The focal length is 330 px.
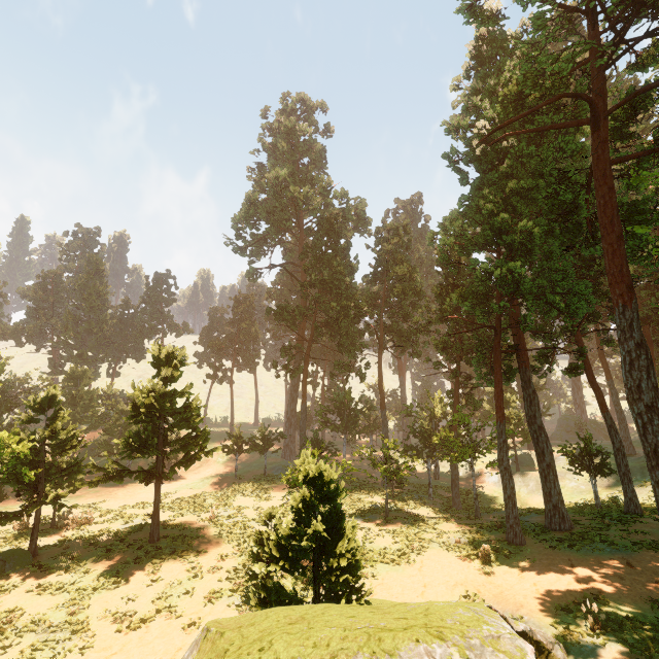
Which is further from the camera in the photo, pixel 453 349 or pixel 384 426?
pixel 384 426

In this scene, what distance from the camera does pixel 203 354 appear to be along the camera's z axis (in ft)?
215

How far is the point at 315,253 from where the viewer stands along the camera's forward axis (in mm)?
38125

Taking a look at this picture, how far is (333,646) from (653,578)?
16.0 metres

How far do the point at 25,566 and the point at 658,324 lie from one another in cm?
4906

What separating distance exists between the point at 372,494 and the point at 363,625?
27630 mm

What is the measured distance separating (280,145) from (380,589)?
4564 centimetres

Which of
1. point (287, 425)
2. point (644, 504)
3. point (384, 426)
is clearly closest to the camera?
point (644, 504)

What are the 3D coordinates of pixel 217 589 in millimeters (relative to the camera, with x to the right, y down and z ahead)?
(-4988, 11608, 14711)

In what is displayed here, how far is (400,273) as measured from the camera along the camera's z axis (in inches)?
1411

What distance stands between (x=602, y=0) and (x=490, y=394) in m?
42.3

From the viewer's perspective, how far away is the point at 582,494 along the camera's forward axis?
30203 mm

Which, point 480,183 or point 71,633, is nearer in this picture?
point 71,633

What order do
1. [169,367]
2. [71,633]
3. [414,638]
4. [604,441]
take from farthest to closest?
[604,441], [169,367], [71,633], [414,638]

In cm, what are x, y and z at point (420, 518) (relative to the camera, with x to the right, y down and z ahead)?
(643, 1332, 2323)

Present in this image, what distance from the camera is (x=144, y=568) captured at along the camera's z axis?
16.4 m

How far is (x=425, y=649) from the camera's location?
397 centimetres

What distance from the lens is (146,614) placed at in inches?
523

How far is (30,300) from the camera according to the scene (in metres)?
62.9

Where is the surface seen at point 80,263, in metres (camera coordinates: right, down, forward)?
(-53.72, -14.35, 71.19)

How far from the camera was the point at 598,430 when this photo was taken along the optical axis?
51.7m

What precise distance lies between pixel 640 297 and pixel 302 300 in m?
38.6
